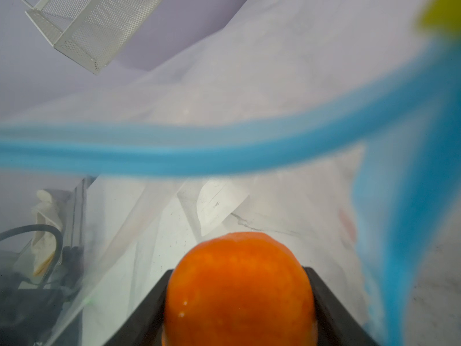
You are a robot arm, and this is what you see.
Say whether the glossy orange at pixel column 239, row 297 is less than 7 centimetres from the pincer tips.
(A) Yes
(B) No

A

